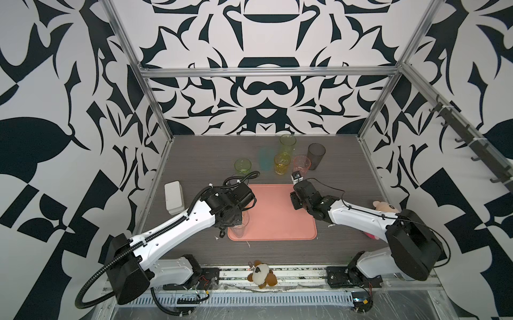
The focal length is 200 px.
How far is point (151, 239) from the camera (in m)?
0.429
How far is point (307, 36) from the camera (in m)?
0.856
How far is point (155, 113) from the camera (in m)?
1.108
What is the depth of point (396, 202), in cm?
97.1
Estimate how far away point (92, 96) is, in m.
0.696
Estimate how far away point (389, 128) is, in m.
1.038
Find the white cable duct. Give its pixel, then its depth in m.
(321, 297), 0.722 m
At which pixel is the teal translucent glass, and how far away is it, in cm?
(266, 153), 105.0 cm
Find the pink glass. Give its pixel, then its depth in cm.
(302, 163), 105.0 cm
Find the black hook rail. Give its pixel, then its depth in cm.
(483, 152), 56.5 cm
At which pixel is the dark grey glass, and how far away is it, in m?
(316, 151), 0.992 m
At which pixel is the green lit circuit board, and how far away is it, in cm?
(361, 300), 72.3 cm
